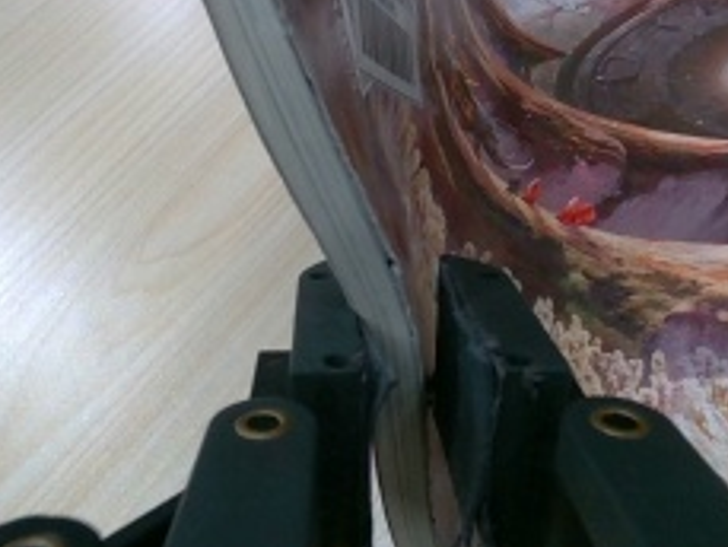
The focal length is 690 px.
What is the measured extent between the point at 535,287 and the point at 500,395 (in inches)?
3.65

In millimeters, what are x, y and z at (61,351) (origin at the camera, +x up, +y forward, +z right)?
(-24, 208, -93)

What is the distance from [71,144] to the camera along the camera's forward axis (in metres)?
0.277

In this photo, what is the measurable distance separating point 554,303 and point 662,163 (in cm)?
4.9

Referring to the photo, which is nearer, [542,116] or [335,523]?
[335,523]

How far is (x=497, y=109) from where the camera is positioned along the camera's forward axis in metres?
0.190

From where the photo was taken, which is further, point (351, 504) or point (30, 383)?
point (30, 383)

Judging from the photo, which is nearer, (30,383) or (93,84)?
(30,383)

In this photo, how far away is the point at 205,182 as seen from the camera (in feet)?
0.777

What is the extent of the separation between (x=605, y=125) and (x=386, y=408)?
128 mm

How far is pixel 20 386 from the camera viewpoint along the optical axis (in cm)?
20.5

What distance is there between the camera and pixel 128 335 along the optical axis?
20.4 cm

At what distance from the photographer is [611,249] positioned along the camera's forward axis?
161mm

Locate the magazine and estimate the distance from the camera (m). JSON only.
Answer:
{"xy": [653, 119], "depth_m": 0.182}

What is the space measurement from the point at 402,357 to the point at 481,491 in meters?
0.018

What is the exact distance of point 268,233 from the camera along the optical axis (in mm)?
212

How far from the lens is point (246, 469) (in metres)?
0.061

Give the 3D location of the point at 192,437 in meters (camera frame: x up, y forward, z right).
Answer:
(-0.042, 0.176, -0.044)
